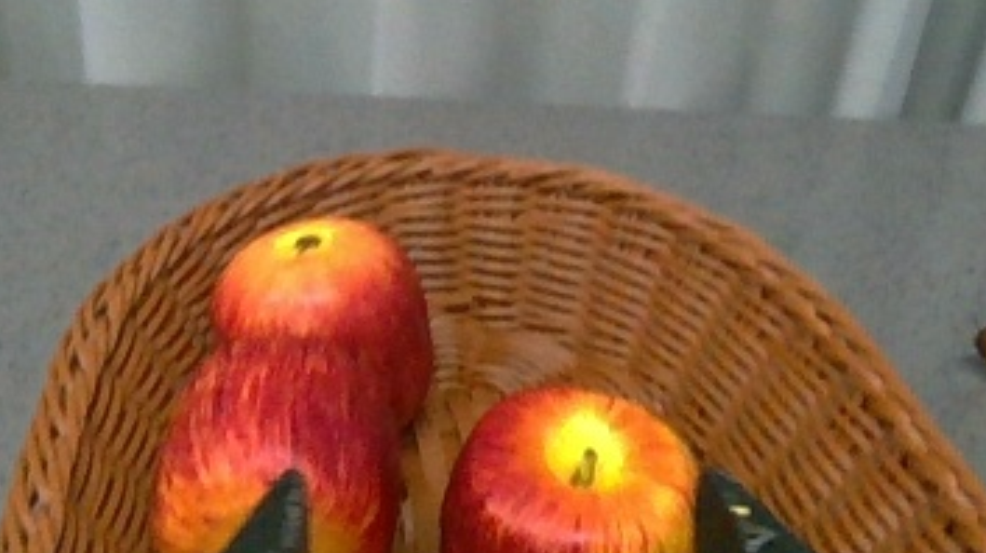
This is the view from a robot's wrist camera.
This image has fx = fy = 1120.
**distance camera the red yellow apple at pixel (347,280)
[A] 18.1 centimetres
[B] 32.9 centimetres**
B

